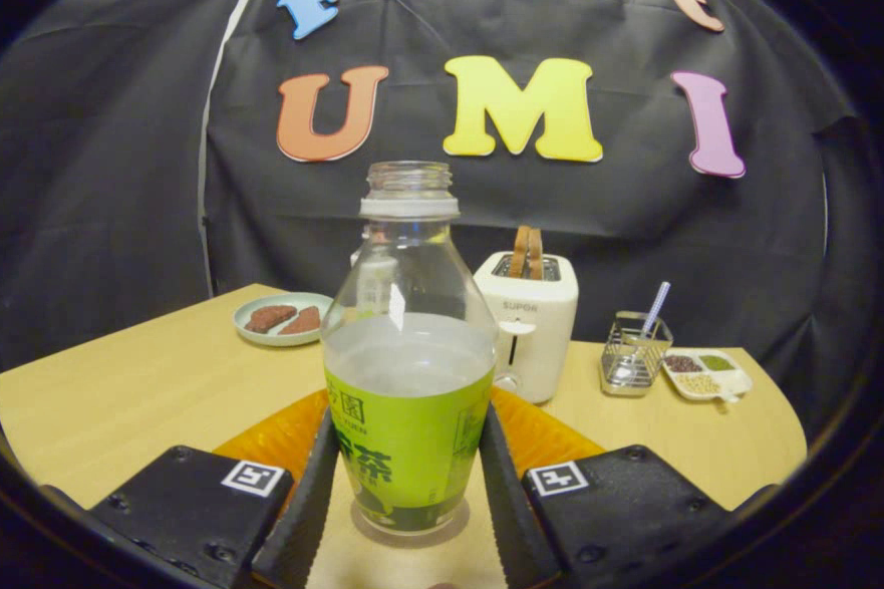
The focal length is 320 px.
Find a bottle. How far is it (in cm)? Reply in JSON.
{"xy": [406, 331], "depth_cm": 9.8}
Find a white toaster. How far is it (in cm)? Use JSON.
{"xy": [531, 303], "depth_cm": 34.1}
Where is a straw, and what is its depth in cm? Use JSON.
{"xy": [665, 286], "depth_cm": 36.9}
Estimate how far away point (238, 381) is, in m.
0.391
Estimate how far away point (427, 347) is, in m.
0.096
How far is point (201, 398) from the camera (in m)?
0.331
